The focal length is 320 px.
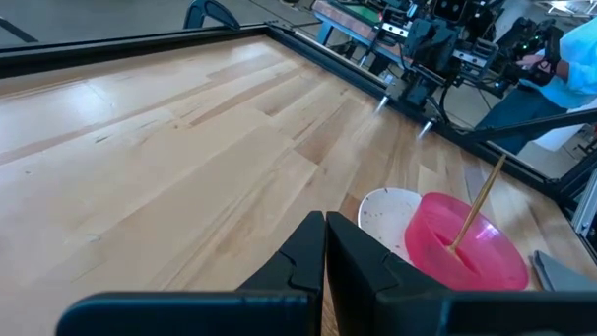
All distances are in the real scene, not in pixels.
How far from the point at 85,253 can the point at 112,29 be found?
9.540ft

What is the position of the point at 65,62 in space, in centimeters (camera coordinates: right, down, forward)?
(-24.8, -11.2, 33.9)

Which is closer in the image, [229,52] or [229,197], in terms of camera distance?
[229,197]

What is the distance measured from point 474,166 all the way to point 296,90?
39.2 centimetres

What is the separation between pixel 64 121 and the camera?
281 mm

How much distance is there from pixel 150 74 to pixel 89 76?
0.236ft

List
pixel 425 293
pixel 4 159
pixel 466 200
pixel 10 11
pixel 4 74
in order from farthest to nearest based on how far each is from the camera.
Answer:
pixel 10 11, pixel 466 200, pixel 4 74, pixel 4 159, pixel 425 293

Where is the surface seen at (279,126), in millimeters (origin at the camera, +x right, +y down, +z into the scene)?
(-26, -56, 435)

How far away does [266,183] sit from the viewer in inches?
12.97

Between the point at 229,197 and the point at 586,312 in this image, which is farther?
the point at 229,197

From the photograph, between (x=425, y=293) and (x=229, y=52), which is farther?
(x=229, y=52)

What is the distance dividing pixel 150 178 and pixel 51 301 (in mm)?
116

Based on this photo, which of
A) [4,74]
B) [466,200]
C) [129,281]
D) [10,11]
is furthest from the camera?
[10,11]

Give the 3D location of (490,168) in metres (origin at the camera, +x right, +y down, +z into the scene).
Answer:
(0.410, 0.000, 0.675)

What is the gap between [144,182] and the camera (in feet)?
0.87

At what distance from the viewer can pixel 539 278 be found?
15.77 inches

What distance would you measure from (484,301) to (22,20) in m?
2.90

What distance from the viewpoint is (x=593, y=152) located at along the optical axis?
0.62 meters

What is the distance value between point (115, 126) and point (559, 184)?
2.693 ft

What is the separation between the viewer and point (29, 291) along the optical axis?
17.4 centimetres

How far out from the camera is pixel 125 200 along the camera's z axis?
244 mm

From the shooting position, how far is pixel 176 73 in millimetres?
432

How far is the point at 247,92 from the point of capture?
0.48 meters
